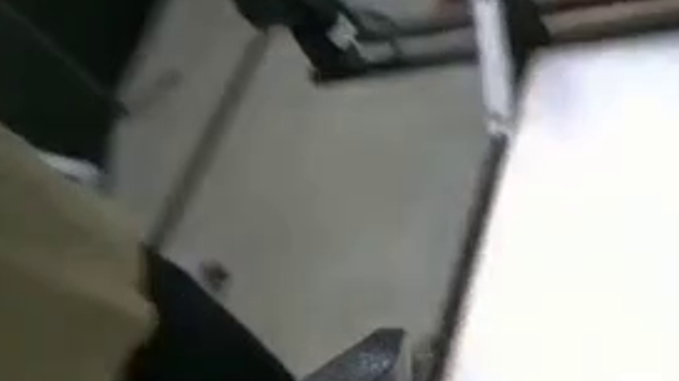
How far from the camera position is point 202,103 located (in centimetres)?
311.4

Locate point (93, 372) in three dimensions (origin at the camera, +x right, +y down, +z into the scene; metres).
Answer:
(-0.230, 0.177, 0.832)

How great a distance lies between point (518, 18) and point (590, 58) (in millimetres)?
87

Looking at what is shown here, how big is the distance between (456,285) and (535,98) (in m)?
0.23

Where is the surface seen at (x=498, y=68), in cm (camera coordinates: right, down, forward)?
(16.3, -12.4, 80.9)

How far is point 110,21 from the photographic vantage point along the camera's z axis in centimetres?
336.2

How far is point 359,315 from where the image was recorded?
6.771 feet

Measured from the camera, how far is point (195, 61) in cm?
331.3

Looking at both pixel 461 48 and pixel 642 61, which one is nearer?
pixel 642 61

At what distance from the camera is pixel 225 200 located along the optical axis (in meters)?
2.69

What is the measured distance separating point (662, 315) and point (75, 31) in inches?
117.41

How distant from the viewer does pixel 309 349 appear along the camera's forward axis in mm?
2069

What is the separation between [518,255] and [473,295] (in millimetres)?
54

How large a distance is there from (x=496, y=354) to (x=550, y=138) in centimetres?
24.1

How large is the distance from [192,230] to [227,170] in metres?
0.24

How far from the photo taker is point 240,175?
273.7cm

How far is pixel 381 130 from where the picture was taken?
8.148ft

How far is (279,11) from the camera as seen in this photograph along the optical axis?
0.96 meters

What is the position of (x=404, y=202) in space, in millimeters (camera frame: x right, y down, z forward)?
(186, 35, 2239)
